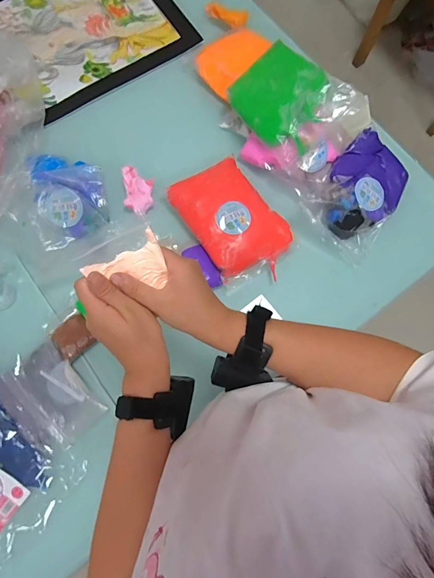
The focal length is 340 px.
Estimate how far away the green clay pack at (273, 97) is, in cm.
69.8
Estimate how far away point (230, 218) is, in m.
0.690
